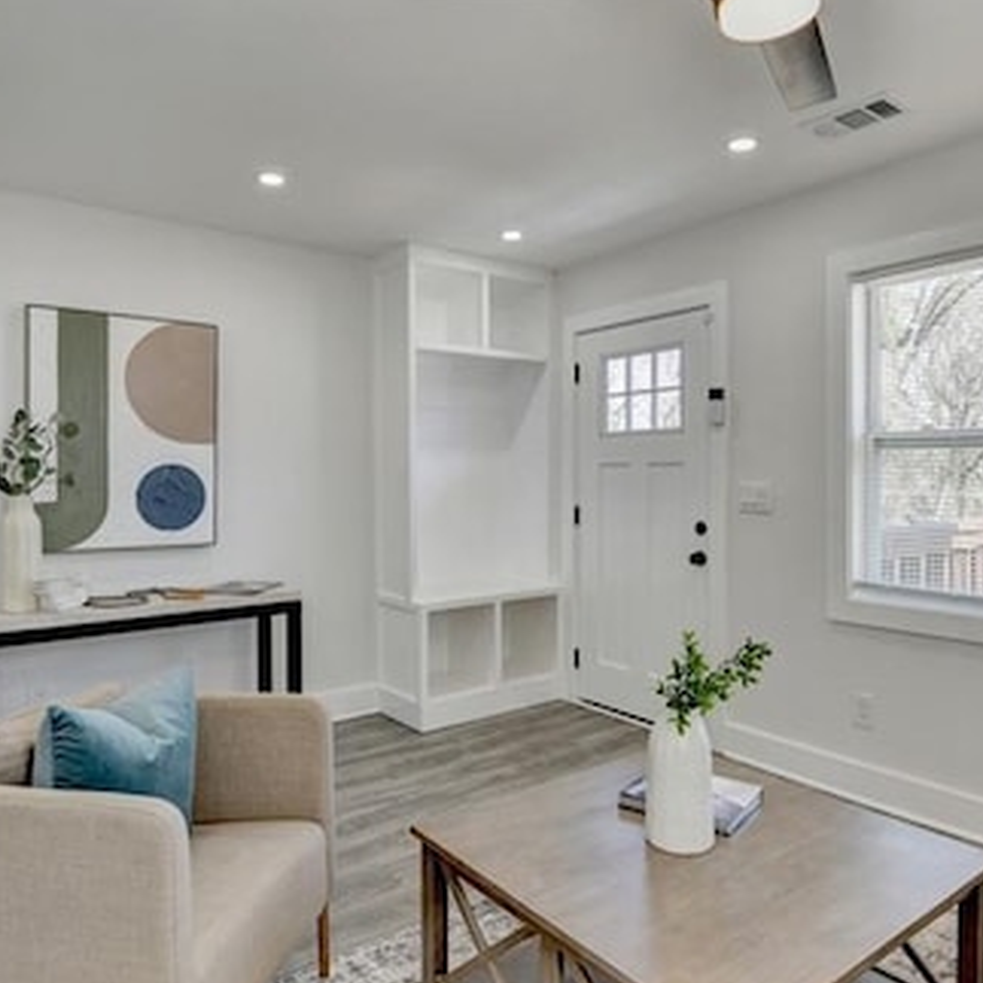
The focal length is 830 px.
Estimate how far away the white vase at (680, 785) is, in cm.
177.7
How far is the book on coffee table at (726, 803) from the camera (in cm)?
198.0
